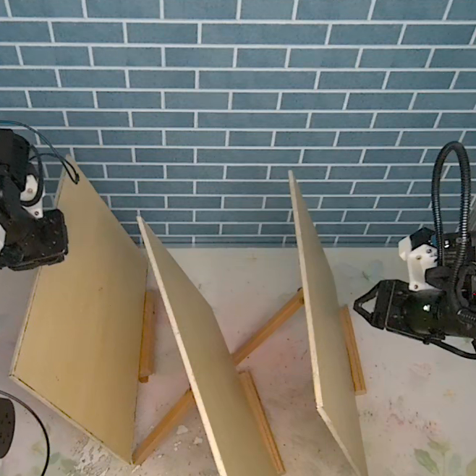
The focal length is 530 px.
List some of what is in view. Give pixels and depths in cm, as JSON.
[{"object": "left wooden easel", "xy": [147, 360], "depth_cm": 96.7}, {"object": "middle wooden easel", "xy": [150, 363], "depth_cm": 96.3}]
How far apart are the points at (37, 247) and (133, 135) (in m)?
0.432
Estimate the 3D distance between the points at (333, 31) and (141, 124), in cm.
37.9
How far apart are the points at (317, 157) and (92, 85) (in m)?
0.465
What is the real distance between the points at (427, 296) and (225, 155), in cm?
54.5
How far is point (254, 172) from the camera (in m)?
1.109
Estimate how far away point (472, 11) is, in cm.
87.0
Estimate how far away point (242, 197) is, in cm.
116.3
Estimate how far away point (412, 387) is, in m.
1.009
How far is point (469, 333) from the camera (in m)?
0.563
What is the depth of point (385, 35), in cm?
89.8
